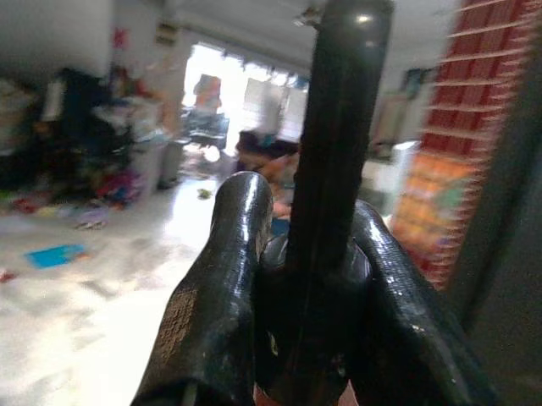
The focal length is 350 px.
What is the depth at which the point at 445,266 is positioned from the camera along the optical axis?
0.667 metres

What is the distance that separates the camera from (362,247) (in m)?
0.073

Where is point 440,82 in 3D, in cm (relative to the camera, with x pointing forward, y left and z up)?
(75.5, -36.7, 26.4)

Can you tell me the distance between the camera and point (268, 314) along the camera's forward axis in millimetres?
67

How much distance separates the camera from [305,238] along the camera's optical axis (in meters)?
0.060

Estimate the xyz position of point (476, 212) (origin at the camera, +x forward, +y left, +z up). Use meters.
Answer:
(0.647, -0.381, -0.019)

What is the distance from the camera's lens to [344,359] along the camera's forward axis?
0.067 meters

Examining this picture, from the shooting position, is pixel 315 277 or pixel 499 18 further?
pixel 499 18

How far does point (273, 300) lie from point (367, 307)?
0.057 ft

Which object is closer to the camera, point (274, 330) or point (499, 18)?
point (274, 330)

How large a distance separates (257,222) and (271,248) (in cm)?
1.3

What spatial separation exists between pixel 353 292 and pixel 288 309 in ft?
0.041

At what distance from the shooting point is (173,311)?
5.9 cm

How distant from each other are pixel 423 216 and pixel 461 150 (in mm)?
150

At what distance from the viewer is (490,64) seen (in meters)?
0.652

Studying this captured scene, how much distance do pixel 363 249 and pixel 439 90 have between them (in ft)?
2.643

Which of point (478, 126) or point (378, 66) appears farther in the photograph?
point (478, 126)

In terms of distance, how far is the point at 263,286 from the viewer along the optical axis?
67 millimetres

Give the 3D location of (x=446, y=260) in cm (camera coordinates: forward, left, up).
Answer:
(66.2, -33.2, -11.2)

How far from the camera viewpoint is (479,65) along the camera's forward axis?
0.672 metres

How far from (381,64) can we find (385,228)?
36mm
